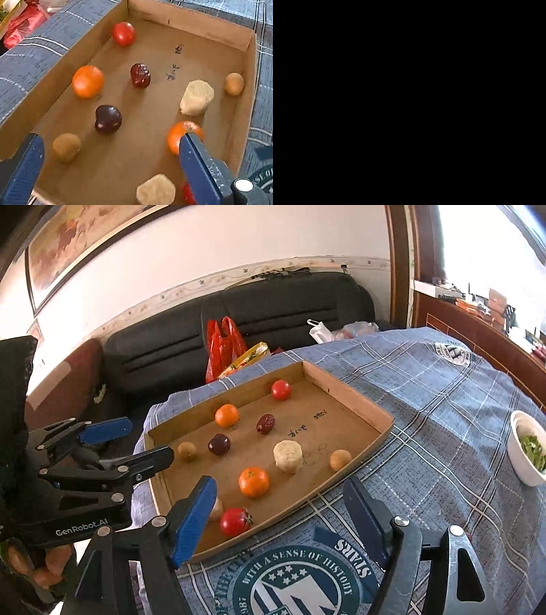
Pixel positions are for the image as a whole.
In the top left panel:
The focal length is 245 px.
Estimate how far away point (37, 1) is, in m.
0.890
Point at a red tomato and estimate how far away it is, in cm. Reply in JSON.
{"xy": [123, 34], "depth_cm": 31.9}
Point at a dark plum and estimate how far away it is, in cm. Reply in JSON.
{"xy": [108, 118], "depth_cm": 23.3}
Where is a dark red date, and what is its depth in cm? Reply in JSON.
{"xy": [140, 74], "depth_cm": 27.5}
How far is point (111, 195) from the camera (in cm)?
20.0
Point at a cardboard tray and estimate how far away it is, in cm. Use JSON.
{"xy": [60, 67], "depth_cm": 27.3}
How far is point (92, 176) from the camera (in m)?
0.214
